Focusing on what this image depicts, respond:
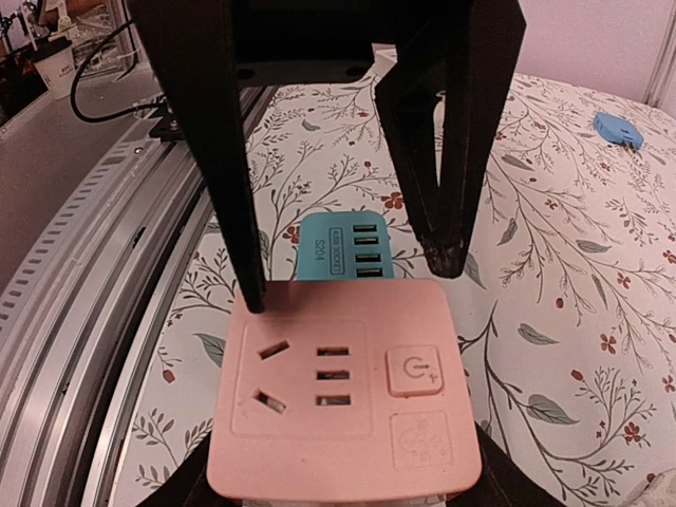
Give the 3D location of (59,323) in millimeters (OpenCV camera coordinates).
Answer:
(-187, 48, 188)

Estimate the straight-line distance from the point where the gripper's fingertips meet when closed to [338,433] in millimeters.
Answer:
27

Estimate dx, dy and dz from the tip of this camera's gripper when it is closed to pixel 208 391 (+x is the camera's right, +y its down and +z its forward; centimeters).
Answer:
(-6.7, 1.8, 7.2)

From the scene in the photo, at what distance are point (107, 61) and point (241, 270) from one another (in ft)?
2.950

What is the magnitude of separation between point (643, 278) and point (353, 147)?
26.7 cm

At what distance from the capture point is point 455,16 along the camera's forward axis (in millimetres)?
75

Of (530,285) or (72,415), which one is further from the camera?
(530,285)

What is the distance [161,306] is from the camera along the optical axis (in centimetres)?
20.4

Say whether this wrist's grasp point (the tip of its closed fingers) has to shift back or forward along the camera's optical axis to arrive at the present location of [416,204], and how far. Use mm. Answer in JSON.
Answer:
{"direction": "forward", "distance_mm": 19}

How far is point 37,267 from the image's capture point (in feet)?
0.718

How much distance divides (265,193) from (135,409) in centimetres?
17.7

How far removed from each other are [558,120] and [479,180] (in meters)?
0.392

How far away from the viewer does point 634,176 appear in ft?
0.965

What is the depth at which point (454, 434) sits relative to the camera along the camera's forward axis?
0.068 meters

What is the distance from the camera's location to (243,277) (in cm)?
7.9

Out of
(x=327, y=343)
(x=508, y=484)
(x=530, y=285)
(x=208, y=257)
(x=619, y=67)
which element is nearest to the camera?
(x=508, y=484)

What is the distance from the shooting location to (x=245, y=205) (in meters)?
0.073

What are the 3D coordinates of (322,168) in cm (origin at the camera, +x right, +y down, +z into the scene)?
(-1.4, -6.8, 28.9)

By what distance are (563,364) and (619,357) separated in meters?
0.044

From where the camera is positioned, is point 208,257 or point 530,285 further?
point 208,257

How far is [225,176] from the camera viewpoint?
0.069 m

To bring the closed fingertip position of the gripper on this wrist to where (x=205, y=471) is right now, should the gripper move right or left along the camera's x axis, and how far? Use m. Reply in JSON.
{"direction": "left", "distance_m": 0.030}

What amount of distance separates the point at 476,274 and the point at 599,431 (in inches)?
4.77

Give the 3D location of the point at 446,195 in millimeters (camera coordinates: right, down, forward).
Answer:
(29, -15, 94)

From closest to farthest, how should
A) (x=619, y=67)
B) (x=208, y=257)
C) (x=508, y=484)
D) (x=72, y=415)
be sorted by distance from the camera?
(x=508, y=484) → (x=72, y=415) → (x=208, y=257) → (x=619, y=67)

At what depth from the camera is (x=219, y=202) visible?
0.231ft

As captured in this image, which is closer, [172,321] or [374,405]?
[374,405]
